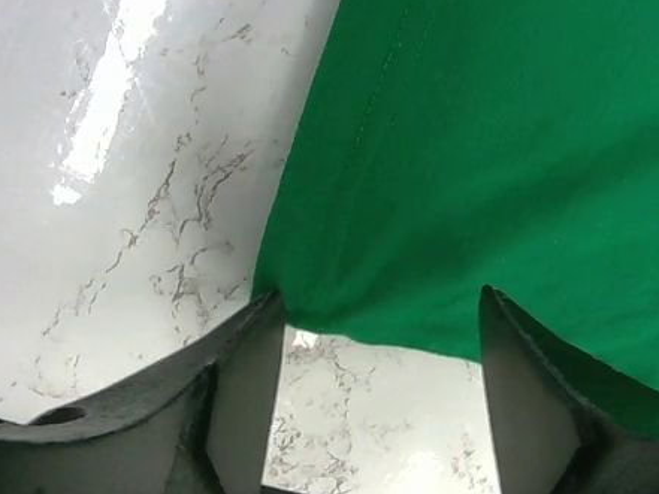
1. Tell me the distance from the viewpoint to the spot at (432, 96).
Depth: 0.139 meters.
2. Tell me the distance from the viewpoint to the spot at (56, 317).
Depth: 0.154 meters.
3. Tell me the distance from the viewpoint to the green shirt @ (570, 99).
Depth: 0.143 meters.
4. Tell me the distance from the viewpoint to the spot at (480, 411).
Depth: 0.183 meters.
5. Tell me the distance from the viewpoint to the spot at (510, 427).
Depth: 0.112 meters.
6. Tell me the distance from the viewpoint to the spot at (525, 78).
Depth: 0.140 meters.
